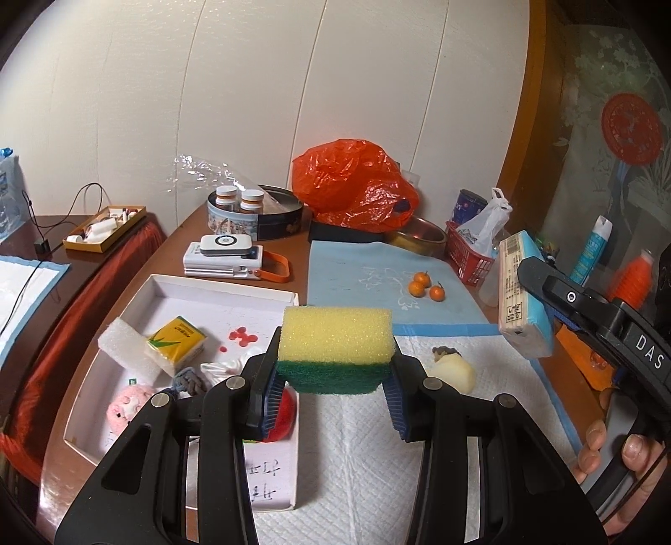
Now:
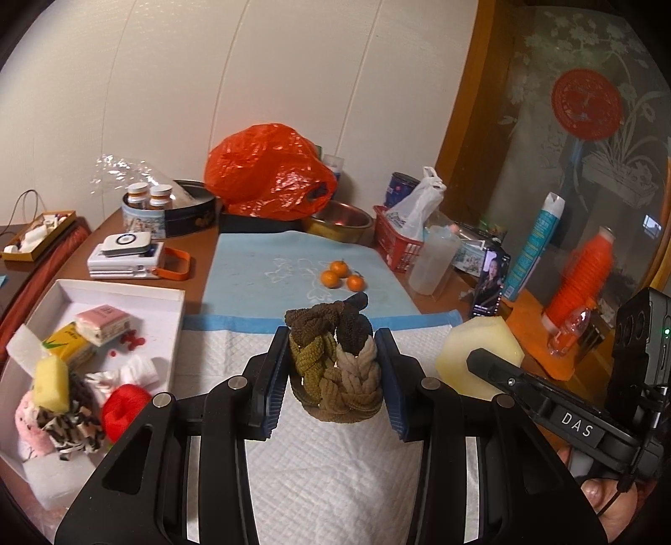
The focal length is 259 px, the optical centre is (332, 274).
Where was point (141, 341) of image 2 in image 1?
[253, 338]
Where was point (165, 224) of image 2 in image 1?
[257, 227]
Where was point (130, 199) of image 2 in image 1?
[218, 201]
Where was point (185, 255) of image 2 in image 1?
[282, 259]
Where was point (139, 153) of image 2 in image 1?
[215, 155]
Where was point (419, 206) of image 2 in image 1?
[488, 225]
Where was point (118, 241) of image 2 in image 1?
[218, 242]
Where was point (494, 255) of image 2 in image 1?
hidden
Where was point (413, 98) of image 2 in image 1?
[478, 118]
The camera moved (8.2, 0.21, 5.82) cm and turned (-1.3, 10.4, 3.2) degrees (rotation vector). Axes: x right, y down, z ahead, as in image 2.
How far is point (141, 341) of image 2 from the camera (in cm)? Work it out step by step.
Same point in image 1: (253, 338)
Lens distortion: too large to triangulate
Depth ≈ 26.4 cm
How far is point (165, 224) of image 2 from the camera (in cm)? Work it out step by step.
Same point in image 1: (257, 227)
Lens distortion: too large to triangulate
Depth ≈ 46.1 cm
